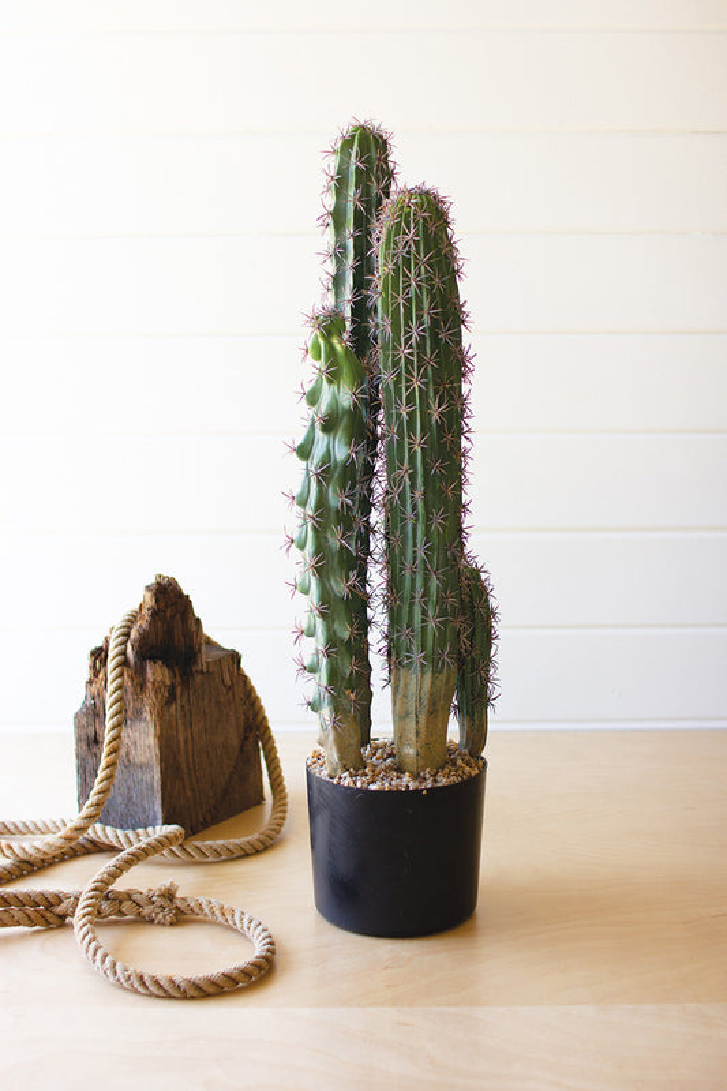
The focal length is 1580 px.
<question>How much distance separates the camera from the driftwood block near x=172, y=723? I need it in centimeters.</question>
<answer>149 centimeters</answer>
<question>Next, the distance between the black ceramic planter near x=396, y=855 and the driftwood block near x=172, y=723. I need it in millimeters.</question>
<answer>312 millimeters</answer>
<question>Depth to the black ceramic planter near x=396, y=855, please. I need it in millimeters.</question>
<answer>1276 millimeters</answer>
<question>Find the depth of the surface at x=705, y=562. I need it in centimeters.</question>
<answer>214 centimeters</answer>
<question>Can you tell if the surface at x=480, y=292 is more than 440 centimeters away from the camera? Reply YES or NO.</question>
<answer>NO</answer>
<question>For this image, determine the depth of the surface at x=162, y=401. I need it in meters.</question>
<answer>2.09 meters</answer>
